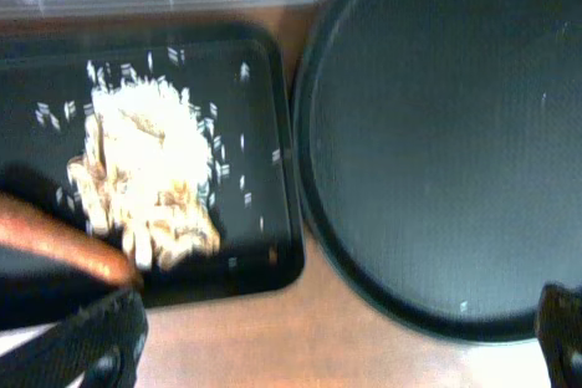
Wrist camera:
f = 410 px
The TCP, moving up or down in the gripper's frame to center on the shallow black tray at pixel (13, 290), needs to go 141 millimeters down.
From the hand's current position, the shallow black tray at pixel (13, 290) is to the left.
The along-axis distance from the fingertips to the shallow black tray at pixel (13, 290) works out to 153 millimeters.
